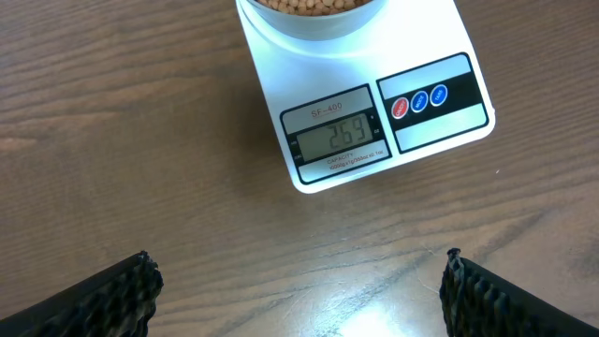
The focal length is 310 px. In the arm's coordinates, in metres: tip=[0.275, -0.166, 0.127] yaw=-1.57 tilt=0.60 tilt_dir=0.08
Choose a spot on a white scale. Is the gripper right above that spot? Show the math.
White scale: at (375, 122)
Going straight down, the gripper lands at: (309, 239)
Error right in the picture ≈ 0.047 m
Error up in the picture ≈ 0.084 m
Picture right, in the arm's axes = (cos(yaw), sin(yaw)) = (cos(-1.57), sin(-1.57)) = (0.001, -1.000)
Picture up, in the arm's axes = (-sin(yaw), cos(yaw)) = (1.000, 0.001)
Move = error right × picture right + error up × picture up = 0.047 × (0.001, -1.000) + 0.084 × (1.000, 0.001) = (0.084, -0.047) m
Target = tip + move = (0.275, -0.166) + (0.084, -0.047) = (0.359, -0.213) m
Length of the move = √(0.084² + (-0.047)²) = 0.096 m
Lined up (within 0.02 m)? 0.096 ≥ 0.02, so no
